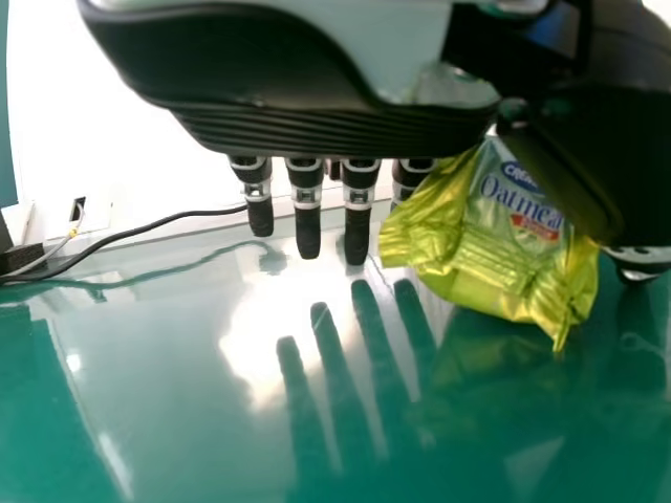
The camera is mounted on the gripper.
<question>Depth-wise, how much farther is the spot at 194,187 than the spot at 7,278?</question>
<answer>0.135 m</answer>
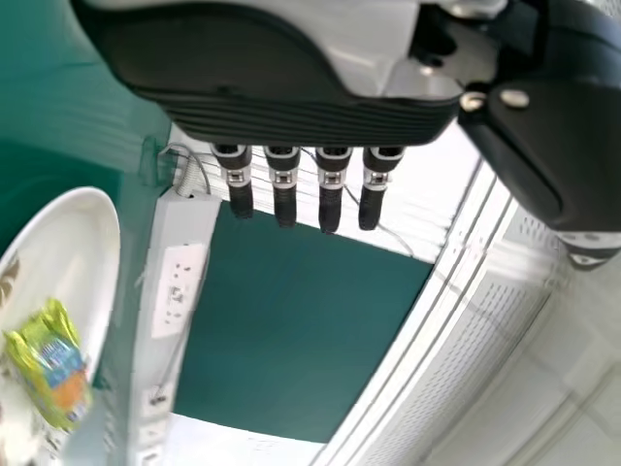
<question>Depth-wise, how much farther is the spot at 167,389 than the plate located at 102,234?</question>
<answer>0.406 m</answer>
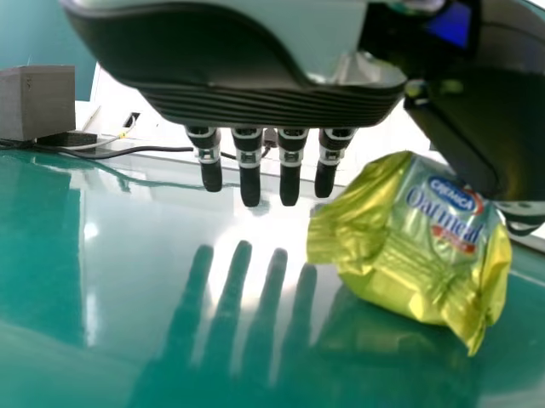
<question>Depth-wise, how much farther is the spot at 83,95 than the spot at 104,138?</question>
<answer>0.075 m</answer>
